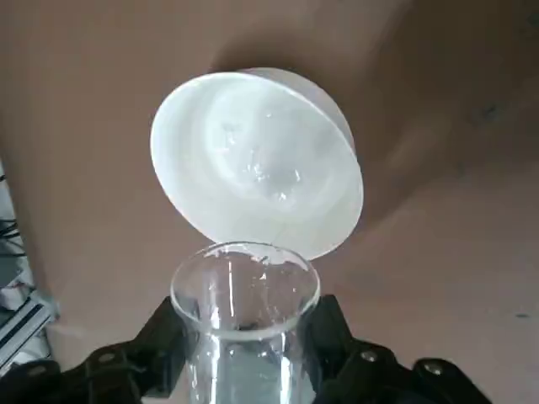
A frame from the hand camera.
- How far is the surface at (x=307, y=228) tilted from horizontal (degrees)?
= 62
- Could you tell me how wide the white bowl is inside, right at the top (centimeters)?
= 11.2
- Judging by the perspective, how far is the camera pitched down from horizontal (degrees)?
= 46
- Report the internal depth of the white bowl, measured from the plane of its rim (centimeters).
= 4.0
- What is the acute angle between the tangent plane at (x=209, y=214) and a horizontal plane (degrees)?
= 65
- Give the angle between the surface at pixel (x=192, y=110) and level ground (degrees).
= 70
